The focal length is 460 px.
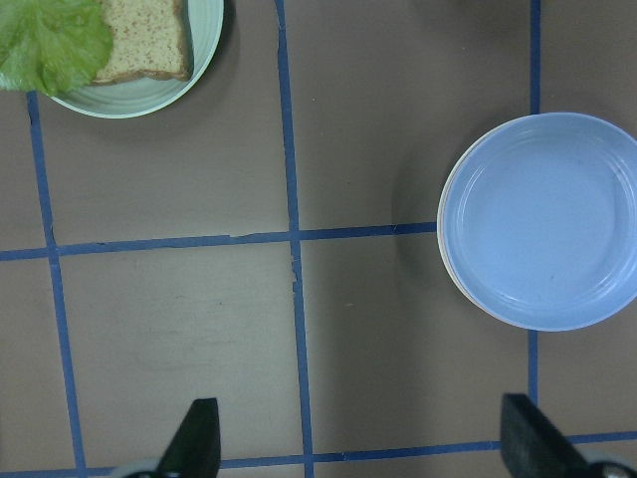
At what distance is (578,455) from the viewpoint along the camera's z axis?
114 millimetres

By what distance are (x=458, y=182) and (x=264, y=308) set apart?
0.229 m

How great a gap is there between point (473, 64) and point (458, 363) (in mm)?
303

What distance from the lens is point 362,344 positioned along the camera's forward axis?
48.1cm

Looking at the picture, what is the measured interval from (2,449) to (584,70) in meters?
0.715

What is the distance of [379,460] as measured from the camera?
498mm

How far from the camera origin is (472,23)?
44.2cm

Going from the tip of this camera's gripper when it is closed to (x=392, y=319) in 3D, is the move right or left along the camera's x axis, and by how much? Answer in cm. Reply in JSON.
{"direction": "right", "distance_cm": 6.2}

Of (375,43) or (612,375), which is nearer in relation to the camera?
(375,43)

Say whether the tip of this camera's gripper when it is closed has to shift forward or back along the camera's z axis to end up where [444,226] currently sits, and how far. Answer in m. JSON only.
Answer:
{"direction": "forward", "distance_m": 0.287}

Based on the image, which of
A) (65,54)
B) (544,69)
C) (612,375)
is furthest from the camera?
(612,375)

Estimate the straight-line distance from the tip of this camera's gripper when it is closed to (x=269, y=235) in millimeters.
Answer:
315

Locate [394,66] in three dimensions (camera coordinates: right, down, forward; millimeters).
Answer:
(71, -169, 446)

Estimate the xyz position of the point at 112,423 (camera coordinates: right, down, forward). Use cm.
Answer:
(-22.0, 19.4, 48.8)

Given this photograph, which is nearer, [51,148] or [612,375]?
[51,148]

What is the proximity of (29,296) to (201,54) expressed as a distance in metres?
0.299

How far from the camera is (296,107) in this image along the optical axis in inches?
17.67

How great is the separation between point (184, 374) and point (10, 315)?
0.615 feet

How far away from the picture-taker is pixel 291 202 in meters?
0.459

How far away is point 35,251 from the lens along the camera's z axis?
0.464 m

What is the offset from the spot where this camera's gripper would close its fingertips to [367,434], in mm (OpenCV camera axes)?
(37, 150, 334)

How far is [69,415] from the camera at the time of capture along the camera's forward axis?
0.486 m

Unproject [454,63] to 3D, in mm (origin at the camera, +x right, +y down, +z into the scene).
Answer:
(129, -172, 447)

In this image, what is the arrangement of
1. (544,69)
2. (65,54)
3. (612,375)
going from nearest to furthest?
(65,54) < (544,69) < (612,375)

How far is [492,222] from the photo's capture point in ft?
1.509

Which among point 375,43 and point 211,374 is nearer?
point 375,43

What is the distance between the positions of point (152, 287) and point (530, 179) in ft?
1.286
